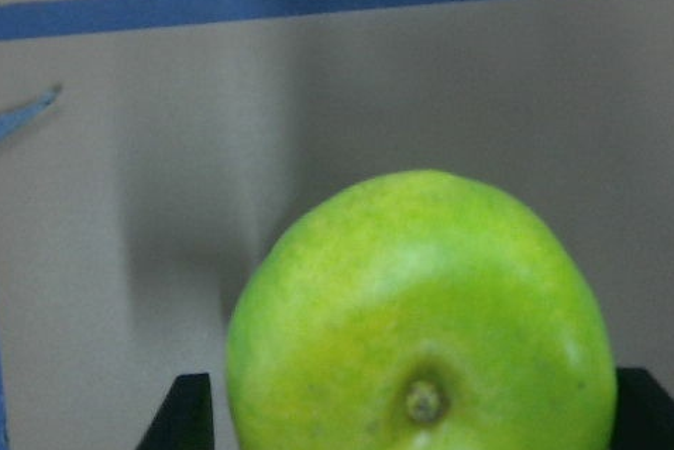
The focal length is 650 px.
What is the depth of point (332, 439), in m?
0.12
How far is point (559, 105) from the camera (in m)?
0.18
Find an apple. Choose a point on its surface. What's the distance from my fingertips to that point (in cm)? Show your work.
Where the fingertips would meet: pixel (407, 385), depth ≈ 16.0 cm
Apple: pixel (416, 332), depth ≈ 12.4 cm
Ahead = object depth - fingertip depth = 12.4 - 16.0 = -3.6 cm
Right of the fingertips ≈ -0.1 cm
Down from the fingertips ≈ -2.3 cm
Straight-line distance = √(ahead² + right² + down²) = √((-3.6)² + (-0.1)² + (-2.3)²) = 4.3 cm
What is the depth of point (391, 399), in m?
0.12
